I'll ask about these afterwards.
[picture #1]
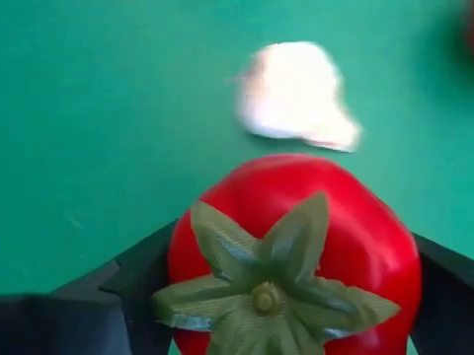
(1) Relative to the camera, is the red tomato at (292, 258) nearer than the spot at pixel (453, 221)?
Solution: yes
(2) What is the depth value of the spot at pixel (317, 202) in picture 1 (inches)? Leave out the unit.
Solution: 2.5
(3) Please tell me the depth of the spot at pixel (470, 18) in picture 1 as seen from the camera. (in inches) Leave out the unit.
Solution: 5.6
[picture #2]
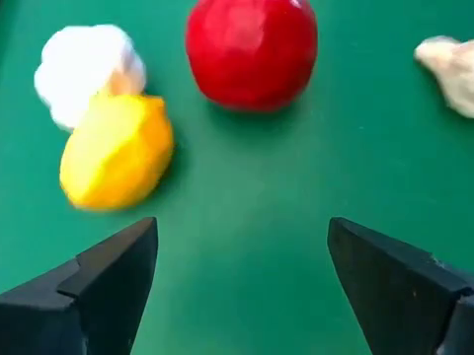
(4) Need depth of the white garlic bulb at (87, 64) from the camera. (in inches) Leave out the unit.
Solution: 6.5
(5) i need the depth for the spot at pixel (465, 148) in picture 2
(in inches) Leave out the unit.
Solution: 7.6
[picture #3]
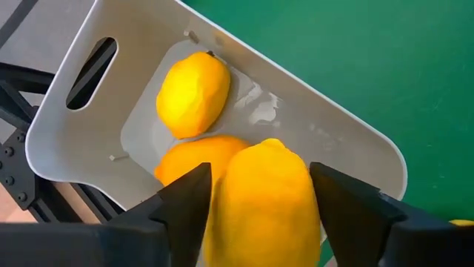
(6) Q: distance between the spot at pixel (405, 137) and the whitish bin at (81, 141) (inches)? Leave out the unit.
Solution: 10.0
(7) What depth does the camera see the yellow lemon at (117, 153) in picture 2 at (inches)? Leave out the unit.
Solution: 6.1
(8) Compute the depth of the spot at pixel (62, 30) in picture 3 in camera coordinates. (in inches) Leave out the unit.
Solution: 10.1
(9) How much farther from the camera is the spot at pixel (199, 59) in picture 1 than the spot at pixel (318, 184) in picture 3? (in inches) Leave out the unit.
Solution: 3.2
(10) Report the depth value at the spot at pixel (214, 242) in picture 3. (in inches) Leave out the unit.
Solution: 3.5
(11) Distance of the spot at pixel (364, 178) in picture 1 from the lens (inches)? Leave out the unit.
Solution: 6.6
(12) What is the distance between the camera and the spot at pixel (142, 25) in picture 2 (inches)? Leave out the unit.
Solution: 8.9
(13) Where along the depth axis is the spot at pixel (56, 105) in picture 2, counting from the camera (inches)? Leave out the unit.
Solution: 6.9
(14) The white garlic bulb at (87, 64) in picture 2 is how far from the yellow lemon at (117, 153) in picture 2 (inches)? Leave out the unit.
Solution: 2.1
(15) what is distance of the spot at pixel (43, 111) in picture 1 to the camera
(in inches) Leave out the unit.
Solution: 7.3
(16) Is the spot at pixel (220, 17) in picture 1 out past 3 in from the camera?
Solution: yes
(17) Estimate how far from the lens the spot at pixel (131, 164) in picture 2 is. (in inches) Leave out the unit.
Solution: 6.2
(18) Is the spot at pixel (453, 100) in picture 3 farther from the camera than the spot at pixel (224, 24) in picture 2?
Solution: yes
